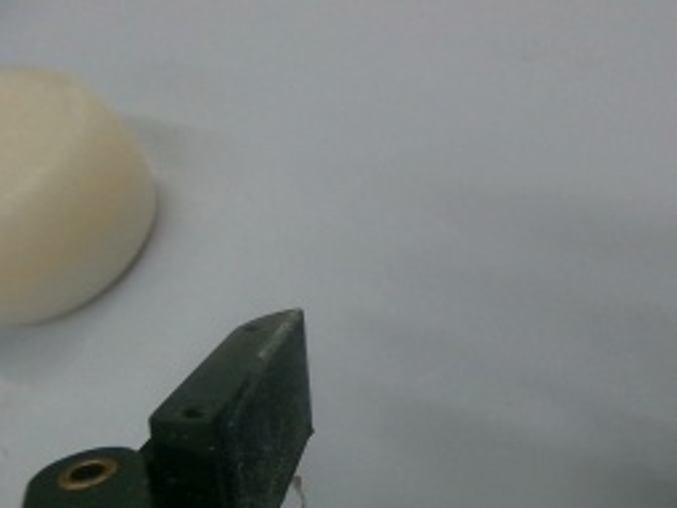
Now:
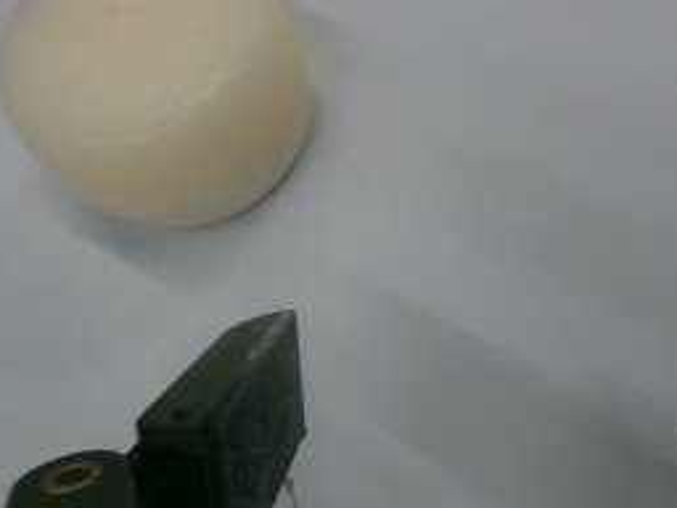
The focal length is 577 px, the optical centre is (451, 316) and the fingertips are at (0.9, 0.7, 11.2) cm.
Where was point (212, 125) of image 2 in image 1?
[37, 214]
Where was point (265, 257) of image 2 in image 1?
[117, 340]
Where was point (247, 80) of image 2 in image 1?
[71, 172]
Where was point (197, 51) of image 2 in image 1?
[20, 152]
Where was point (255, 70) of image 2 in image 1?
[79, 163]
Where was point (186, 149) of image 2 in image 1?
[12, 239]
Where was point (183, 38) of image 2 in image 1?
[8, 143]
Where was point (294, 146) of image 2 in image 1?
[137, 234]
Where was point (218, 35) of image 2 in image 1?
[41, 137]
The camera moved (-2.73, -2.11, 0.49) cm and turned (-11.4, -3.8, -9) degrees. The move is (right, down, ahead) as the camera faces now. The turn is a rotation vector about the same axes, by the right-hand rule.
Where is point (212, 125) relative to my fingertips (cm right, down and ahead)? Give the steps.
Match in image 1: (37, 214)
Lens distortion: small
With the camera's turn undone = (37, 214) rotated by (11.4, 3.8, 9) degrees = (97, 34)
Parallax in x = 97 - 212 = -115 px
Pixels from centre = 97 - 451 = -354 px
Depth = (focal length * move right - pixels from centre * move ahead) / parallax = (577 * (-2.73) - (-354) * 0.49) / (-115) = (-1575.21 - (-173.46)) / (-115) = -1401.75 / (-115) = 12.2 cm
Right of the camera = (x - centre x) * depth / focal length = (212 - 451) * 12.2 / 577 = -5.1 cm
Down from the camera = (y - centre y) * depth / focal length = (125 - 316) * 12.2 / 577 = -4.0 cm
From the fingertips = (right, down, depth) - fingertips = (-5.1, -4.0, 12.2) - (0.9, 0.7, 11.2) = (-6.0, -4.7, 1.0) cm
Between the fingers? no
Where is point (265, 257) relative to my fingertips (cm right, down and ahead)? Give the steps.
Match in image 1: (117, 340)
Lens distortion: small
With the camera's turn undone = (117, 340) rotated by (11.4, 3.8, 9) degrees = (169, 177)
Parallax in x = 169 - 265 = -96 px
Pixels from centre = 169 - 451 = -282 px
Depth = (focal length * move right - pixels from centre * move ahead) / parallax = (577 * (-2.73) - (-282) * 0.49) / (-96) = (-1575.21 - (-138.18)) / (-96) = -1437.03 / (-96) = 15.0 cm
Right of the camera = (x - centre x) * depth / focal length = (265 - 451) * 15.0 / 577 = -4.8 cm
Down from the camera = (y - centre y) * depth / focal length = (257 - 316) * 15.0 / 577 = -1.5 cm
From the fingertips = (right, down, depth) - fingertips = (-4.8, -1.5, 15.0) - (0.9, 0.7, 11.2) = (-5.7, -2.2, 3.8) cm
Between the fingers? no
